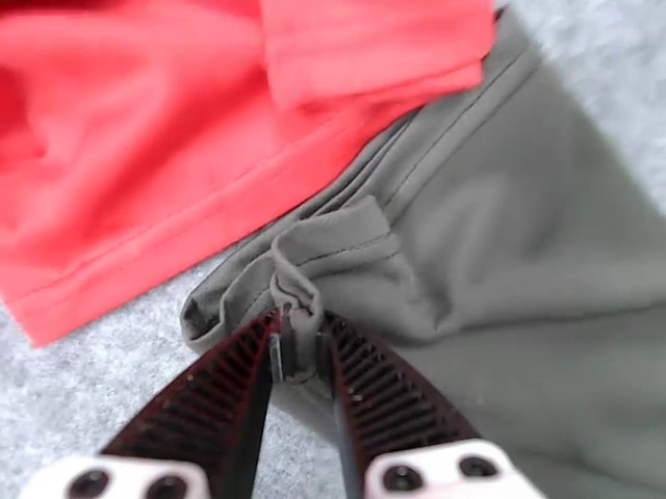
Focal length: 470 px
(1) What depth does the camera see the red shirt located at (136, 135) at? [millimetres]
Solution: 123 millimeters
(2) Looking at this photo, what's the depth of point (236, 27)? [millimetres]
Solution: 118 millimeters
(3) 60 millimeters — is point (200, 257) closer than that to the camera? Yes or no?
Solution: no
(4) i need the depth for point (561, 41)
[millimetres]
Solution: 151 millimeters
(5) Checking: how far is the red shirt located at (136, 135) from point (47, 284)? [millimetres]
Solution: 59 millimeters
